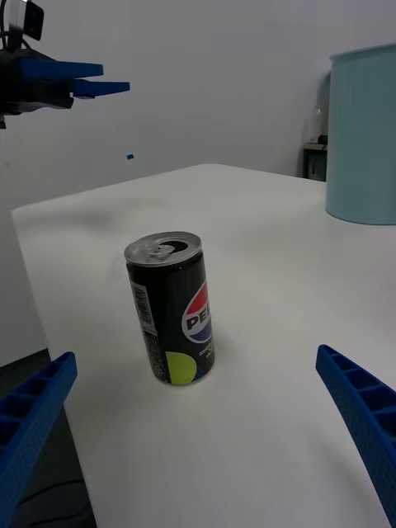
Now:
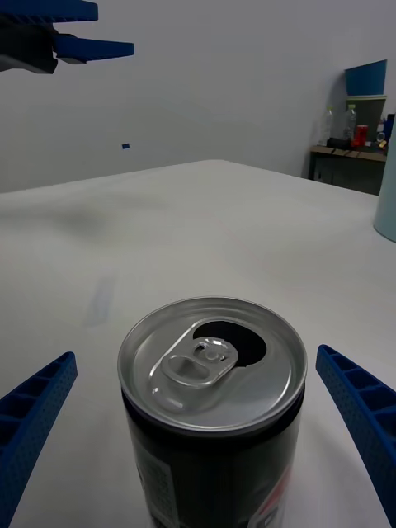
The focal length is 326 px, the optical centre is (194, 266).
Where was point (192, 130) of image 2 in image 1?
[189, 138]
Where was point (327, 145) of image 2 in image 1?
[319, 142]
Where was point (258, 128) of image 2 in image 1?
[251, 131]
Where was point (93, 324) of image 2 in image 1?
[111, 282]
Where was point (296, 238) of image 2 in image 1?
[262, 220]
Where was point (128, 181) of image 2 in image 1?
[132, 187]
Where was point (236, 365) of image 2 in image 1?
[173, 251]
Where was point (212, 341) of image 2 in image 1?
[165, 245]
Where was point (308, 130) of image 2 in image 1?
[299, 130]
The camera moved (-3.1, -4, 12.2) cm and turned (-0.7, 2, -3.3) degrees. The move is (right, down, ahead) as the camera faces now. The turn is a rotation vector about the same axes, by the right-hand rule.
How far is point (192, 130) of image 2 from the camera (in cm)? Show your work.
Same point in image 1: (189, 138)
Lens distortion: small
Without the rotation = (189, 138) rotated by (0.7, -2, 3.3) degrees = (185, 133)
Shift in x = 185 - 192 = -7 px, too small to triangulate
Estimated depth: about 138.3 cm
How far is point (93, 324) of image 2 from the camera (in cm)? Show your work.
Same point in image 1: (111, 282)
Lens distortion: small
Without the rotation = (111, 282) rotated by (0.7, -2, 3.3) degrees = (98, 273)
Shift in y = 273 - 324 = -51 px
Pixels from centre = 273 - 266 = 7 px
Depth = (focal length * move down - pixels from centre * move ahead) / shift = (326 * (-4) - 7 * 12.2) / (-51) = (-1304 - 85.4) / (-51) = -1389.4 / (-51) = 27.2 cm
